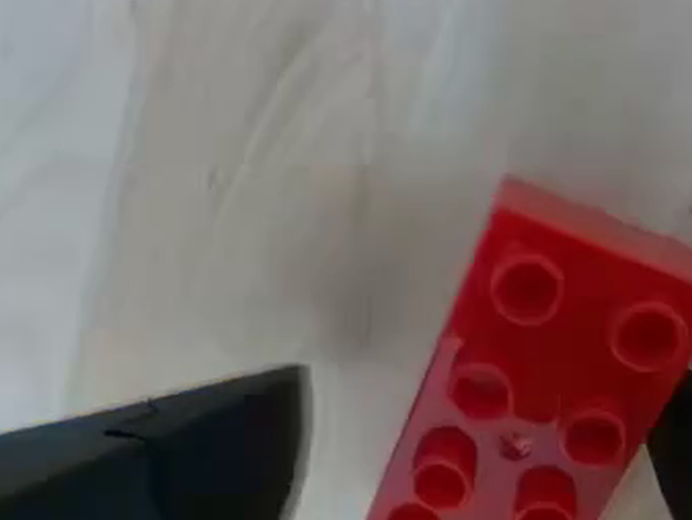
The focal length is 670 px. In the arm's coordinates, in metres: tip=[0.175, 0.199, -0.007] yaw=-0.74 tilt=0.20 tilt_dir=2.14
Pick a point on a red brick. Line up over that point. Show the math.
Red brick: pixel (543, 418)
Spot straight below the gripper: (477, 393)
Gap right in the picture ≈ 0.012 m
Gap up in the picture ≈ 0.005 m (measured in the arm's xy plane; from this camera angle, the point appears below the landing spot)
Picture right, in the arm's axes = (cos(yaw), sin(yaw)) = (cos(-0.74), sin(-0.74)) = (0.738, -0.674)
Picture up, in the arm's axes = (-sin(yaw), cos(yaw)) = (0.674, 0.738)
Move = gap right × picture right + gap up × picture up = 0.012 × (0.738, -0.674) + 0.005 × (0.674, 0.738) = (0.012, -0.004) m
Goal = tip + move = (0.175, 0.199) + (0.012, -0.004) = (0.187, 0.195) m
Distance to move = √(0.012² + (-0.004)²) = 0.013 m
Already lined up (within 0.02 m)? 0.013 < 0.02, so yes
